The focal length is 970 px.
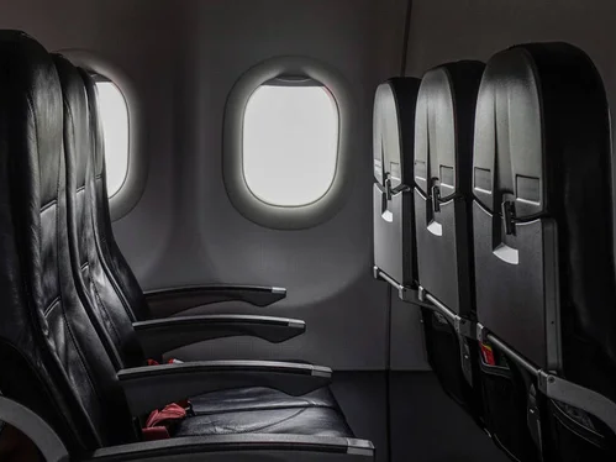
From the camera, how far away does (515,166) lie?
201 cm

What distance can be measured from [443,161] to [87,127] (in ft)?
3.16

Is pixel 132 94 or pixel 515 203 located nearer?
pixel 515 203

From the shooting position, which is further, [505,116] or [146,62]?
[146,62]

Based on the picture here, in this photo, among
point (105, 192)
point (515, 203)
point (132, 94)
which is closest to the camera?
point (515, 203)

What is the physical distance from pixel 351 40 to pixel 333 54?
0.35 feet

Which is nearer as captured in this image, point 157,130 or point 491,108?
point 491,108

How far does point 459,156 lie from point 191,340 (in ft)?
4.11

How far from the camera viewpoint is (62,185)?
2.16 metres

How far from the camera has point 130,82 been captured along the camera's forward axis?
432 centimetres

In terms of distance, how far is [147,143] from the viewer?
4379 millimetres

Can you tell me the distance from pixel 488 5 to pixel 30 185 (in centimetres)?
319

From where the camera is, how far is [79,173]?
2.54m

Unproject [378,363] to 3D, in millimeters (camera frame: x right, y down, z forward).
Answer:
(341, 643, 4680)

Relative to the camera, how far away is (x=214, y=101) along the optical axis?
14.4 feet

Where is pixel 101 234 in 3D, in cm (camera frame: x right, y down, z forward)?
(-66, 1, 309)

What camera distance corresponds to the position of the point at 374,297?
4.62 metres

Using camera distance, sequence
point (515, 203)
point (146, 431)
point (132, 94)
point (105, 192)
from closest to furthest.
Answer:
1. point (515, 203)
2. point (146, 431)
3. point (105, 192)
4. point (132, 94)

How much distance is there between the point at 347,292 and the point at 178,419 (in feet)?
5.69

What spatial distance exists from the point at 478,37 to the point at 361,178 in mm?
861

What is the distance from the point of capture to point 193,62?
438 centimetres

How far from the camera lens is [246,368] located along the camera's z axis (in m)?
2.56

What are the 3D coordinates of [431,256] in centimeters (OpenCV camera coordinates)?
(36, 7, 281)
